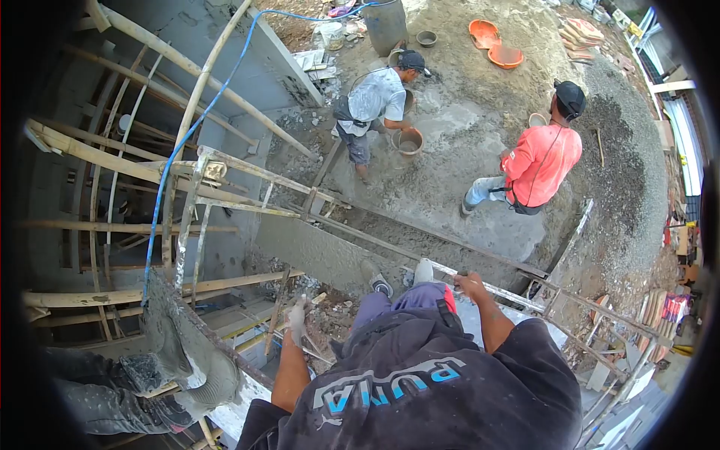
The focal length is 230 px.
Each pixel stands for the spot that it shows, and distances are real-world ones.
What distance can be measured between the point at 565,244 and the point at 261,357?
330.9 cm

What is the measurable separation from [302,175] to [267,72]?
1.301 m

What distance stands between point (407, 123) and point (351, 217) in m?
1.152

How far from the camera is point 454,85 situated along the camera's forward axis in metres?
2.053

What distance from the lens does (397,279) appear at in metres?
1.322

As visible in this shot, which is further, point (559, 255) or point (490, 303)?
point (559, 255)

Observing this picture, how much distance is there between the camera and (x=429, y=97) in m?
2.173

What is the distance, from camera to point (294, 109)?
8.836 feet

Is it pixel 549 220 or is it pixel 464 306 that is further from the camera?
pixel 549 220

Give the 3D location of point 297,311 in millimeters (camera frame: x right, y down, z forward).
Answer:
(-182, 245, 559)

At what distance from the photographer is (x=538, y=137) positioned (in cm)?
80.4

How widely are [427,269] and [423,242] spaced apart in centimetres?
97.1

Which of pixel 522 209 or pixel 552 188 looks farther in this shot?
pixel 522 209

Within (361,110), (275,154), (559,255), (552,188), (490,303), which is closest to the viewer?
(490,303)

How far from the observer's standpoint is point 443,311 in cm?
54.8

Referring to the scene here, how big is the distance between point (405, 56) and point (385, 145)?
1.116 metres

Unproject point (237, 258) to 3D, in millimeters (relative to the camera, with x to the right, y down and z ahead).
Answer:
(-1722, 533, 2731)

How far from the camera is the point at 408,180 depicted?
6.927 ft

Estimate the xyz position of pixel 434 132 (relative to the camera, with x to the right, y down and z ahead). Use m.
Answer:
(0.698, -0.866, 2.147)

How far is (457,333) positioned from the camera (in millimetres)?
430

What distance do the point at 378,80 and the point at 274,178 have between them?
92.3cm

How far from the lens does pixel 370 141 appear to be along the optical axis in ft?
7.499

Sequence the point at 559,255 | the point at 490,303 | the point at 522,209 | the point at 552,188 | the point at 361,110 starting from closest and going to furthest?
the point at 490,303, the point at 552,188, the point at 522,209, the point at 361,110, the point at 559,255
